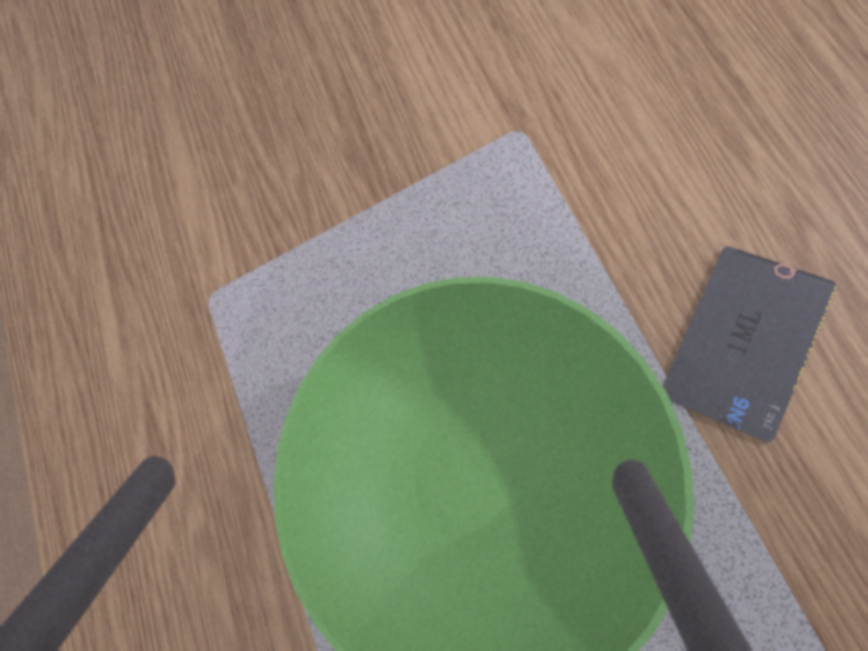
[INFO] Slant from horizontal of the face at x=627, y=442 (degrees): 48 deg
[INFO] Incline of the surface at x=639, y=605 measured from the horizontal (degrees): 68 deg
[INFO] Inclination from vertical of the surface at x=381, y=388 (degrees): 47 deg
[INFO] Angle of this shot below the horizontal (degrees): 71 deg
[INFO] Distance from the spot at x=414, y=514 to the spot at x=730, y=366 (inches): 7 in
